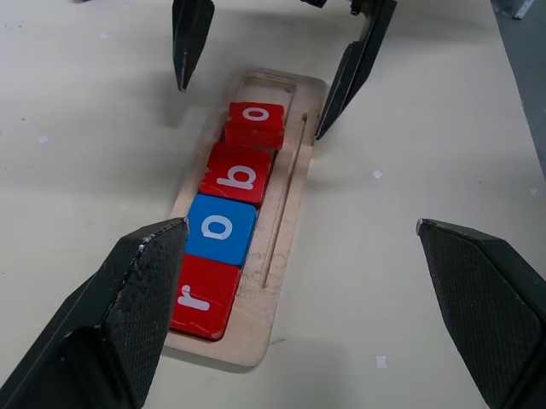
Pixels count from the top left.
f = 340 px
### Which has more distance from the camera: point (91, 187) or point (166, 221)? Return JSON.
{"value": "point (91, 187)"}

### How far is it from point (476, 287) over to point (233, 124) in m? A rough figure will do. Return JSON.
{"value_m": 0.13}

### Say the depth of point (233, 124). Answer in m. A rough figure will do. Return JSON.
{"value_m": 0.17}

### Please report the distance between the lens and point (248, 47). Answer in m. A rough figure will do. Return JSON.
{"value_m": 0.22}

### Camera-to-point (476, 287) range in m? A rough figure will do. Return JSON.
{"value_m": 0.07}

